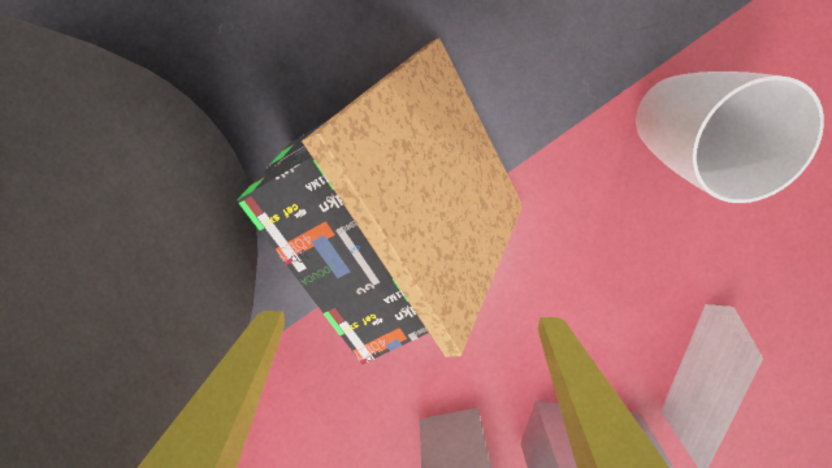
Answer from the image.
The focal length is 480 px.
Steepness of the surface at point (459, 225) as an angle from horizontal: 62°
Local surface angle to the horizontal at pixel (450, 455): 90°
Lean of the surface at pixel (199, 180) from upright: 8°
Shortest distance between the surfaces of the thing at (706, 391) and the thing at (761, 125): 10.3 cm
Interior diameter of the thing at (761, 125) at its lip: 4.9 cm
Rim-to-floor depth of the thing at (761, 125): 6.2 cm
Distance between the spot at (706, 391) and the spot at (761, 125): 16.6 cm
